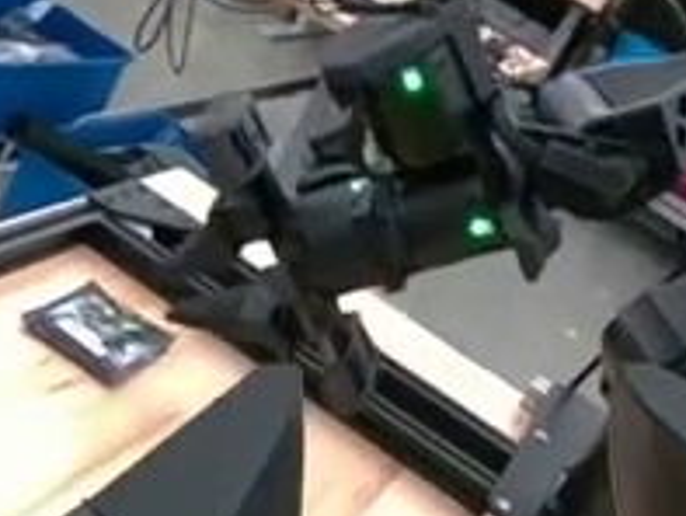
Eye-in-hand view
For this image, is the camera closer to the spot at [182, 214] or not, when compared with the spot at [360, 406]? No.
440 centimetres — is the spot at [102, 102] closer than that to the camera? Yes.
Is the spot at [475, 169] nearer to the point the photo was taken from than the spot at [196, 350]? Yes.
